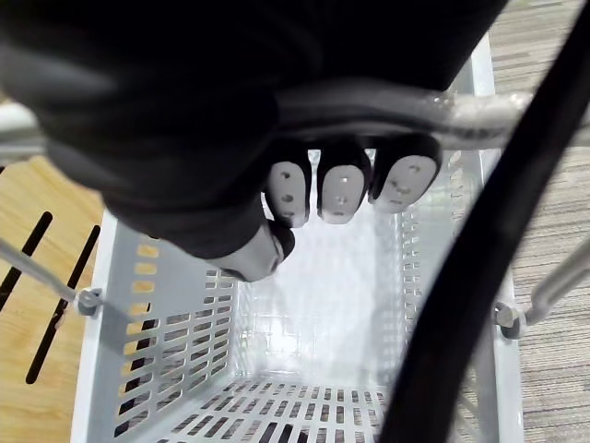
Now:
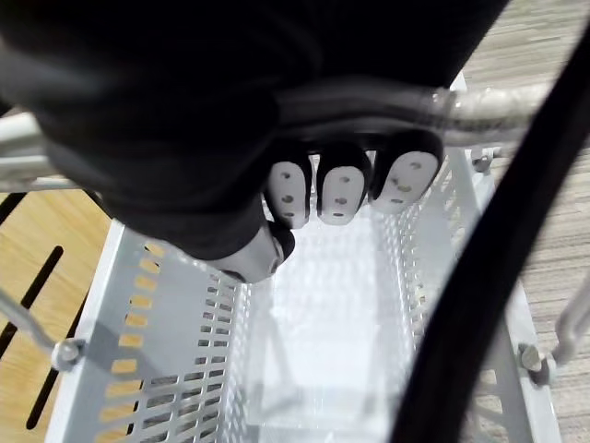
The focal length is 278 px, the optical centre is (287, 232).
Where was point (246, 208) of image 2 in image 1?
on the gripper
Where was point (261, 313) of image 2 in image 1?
hidden
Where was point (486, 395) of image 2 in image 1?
hidden
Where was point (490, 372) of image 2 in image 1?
hidden
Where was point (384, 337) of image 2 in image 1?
[369, 296]
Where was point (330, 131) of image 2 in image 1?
on the gripper
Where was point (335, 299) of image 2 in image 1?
[325, 262]
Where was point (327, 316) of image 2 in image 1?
[317, 277]
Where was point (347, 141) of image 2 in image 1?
on the gripper
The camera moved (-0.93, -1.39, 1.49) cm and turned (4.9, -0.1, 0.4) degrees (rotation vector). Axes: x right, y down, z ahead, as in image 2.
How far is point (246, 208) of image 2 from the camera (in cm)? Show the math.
Same point in image 1: it moves with the camera, so can't triangulate
Depth ≈ 7.3 cm
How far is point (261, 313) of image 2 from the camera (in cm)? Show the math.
Same point in image 1: hidden, so can't triangulate
Depth ≈ 36.5 cm
